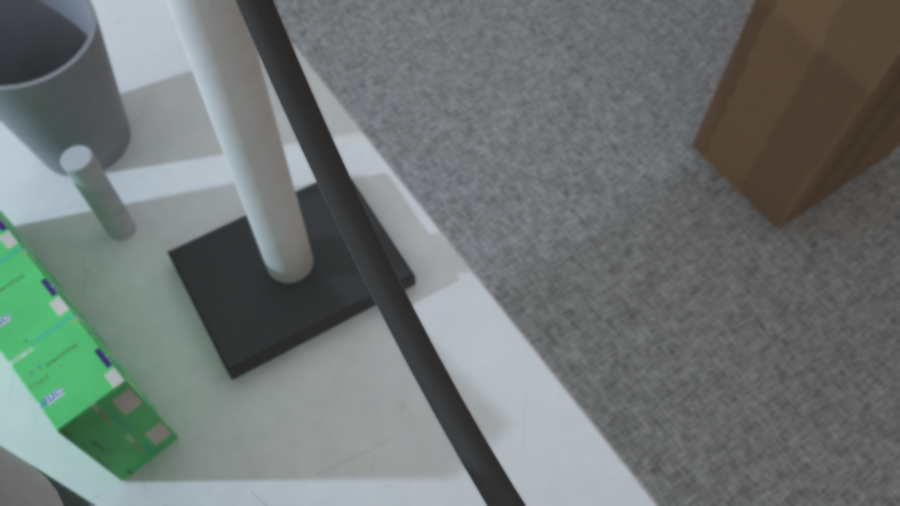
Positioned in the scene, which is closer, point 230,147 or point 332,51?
point 230,147

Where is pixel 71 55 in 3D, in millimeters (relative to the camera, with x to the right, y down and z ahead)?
(-251, -131, 550)

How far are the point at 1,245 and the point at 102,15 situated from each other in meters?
0.27

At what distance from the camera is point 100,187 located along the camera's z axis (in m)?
0.49

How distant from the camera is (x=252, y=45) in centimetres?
34.7

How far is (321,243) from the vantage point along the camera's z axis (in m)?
0.52

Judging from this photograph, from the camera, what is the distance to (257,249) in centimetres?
51.7

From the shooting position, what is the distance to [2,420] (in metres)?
0.48

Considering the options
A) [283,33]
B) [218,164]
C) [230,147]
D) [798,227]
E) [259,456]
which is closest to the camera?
[283,33]

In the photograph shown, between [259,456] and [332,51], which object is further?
[332,51]

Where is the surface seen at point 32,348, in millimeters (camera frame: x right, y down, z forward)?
(-201, 46, 401)

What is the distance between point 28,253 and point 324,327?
16.4cm

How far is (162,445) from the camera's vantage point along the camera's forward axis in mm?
464

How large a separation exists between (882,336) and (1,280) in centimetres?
131.6

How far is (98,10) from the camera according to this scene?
0.64 metres

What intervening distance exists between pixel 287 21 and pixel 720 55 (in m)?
0.86

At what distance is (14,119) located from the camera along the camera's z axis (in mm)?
493

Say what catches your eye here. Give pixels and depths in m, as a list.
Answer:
- cylinder (98, 192): 0.489 m
